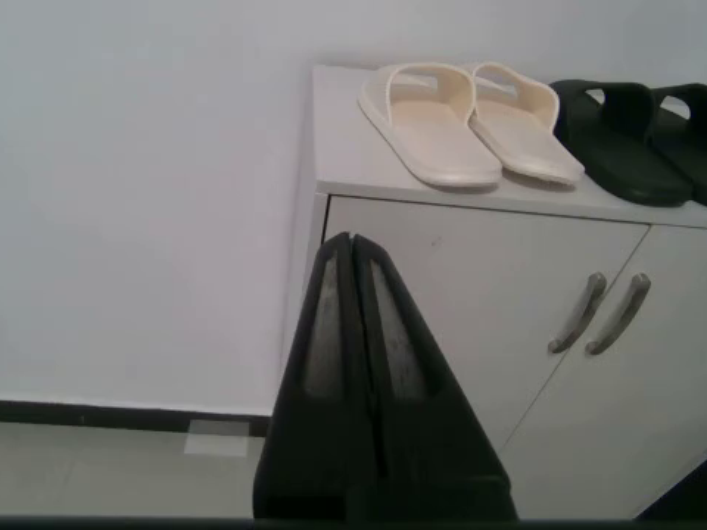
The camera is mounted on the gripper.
> Find the distance between the point at <343, 175> and the camera. Answer in cm. Just the number.
37.0
> Has the point at <528, 395> got more than 100 centimeters of space between it and the camera?
No
> Quick check: how far is the point at <201, 127> from the point at <421, 205> in cm? Just the number.
39.0
> In this picture, how far from the camera is the point at <223, 251> in cm? Just the number.
75.2
> Is the point at <201, 127> located more distant from the camera compared to the point at <560, 162>?
Yes
> Out of the point at <329, 109> and the point at <421, 205>, which one is the farther away?
point at <329, 109>
> How far is the point at <343, 175> from the point at <528, 395> in cm? Just the number.
35.6
